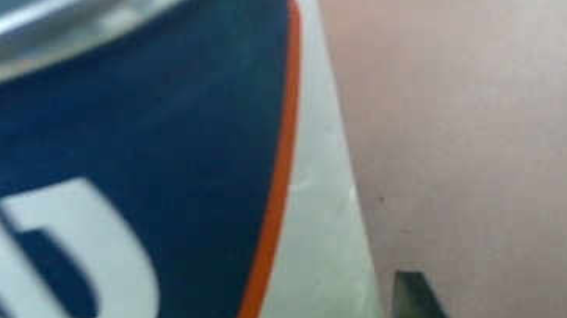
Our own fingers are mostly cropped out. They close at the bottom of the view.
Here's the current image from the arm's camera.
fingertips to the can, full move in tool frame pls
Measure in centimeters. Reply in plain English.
Looks like 1.4 cm to the left, 7.0 cm up and 8.1 cm back.
